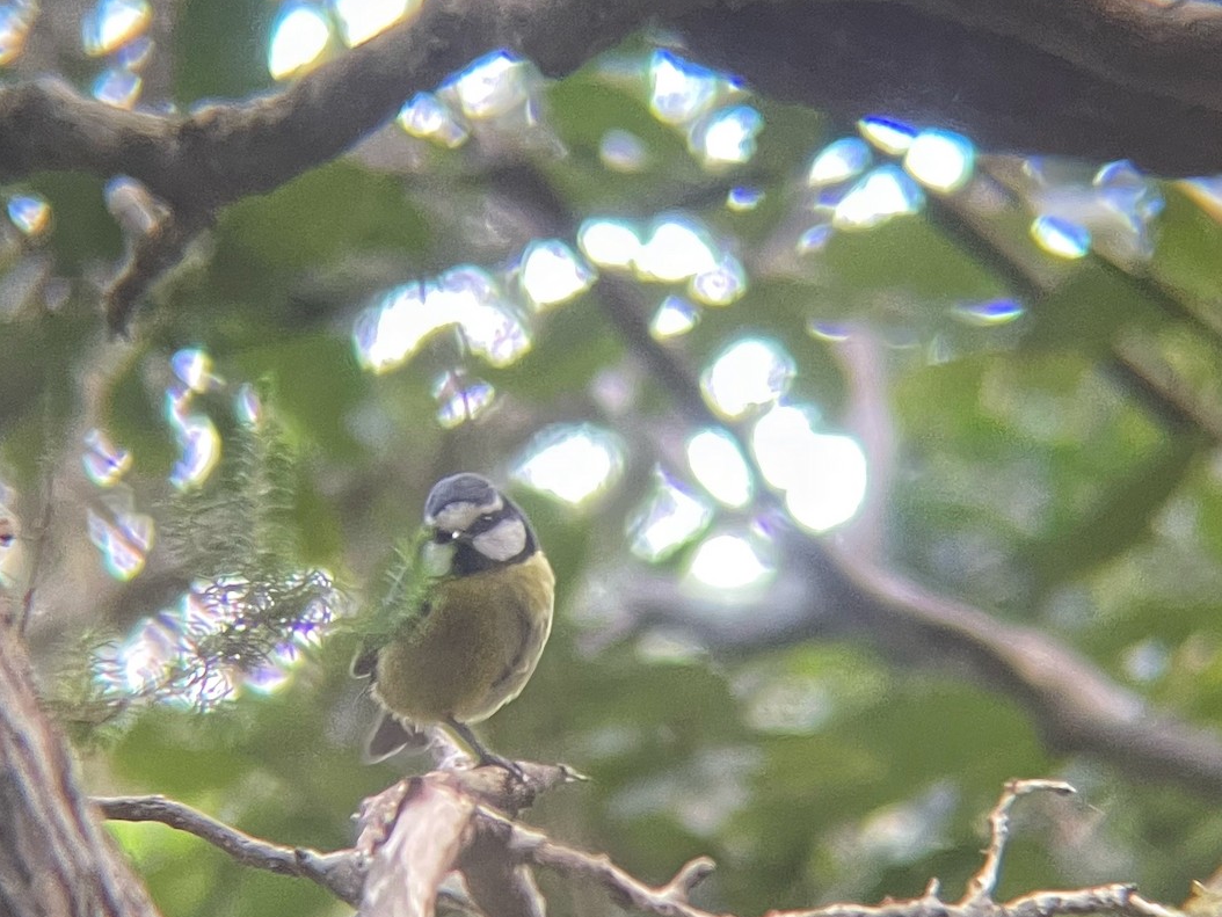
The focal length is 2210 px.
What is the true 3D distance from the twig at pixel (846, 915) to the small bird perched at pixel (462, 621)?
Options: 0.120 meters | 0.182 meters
0.182 meters
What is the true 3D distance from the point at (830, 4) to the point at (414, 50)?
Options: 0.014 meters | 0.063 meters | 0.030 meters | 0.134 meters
0.134 meters
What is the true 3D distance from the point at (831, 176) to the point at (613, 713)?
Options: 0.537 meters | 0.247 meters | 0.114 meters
0.247 meters
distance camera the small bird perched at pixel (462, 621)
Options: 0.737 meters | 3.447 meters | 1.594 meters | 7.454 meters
0.737 meters
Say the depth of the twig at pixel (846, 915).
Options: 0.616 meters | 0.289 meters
0.616 meters
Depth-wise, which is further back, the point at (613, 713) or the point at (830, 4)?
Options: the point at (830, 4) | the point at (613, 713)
the point at (613, 713)
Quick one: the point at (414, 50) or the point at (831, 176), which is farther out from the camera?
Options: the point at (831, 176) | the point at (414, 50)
the point at (831, 176)
